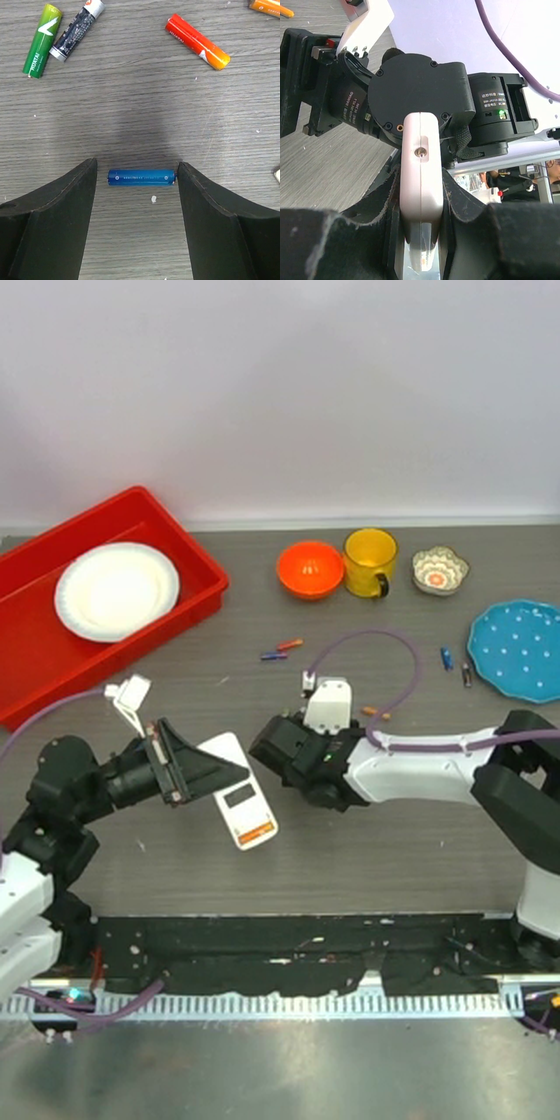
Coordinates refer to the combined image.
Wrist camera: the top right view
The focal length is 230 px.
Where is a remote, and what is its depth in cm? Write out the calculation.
Pixel: (422, 169)
Opposite edges: (400, 191), (443, 191)
Size in pixels = 443 - 400 = 43 px
Real size ≈ 1.6 cm
Depth = focal length * real size / size in pixels = 230 * 1.6 / 43 = 8.6 cm
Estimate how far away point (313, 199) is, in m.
0.300
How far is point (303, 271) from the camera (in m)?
0.031
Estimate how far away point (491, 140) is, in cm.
21.1
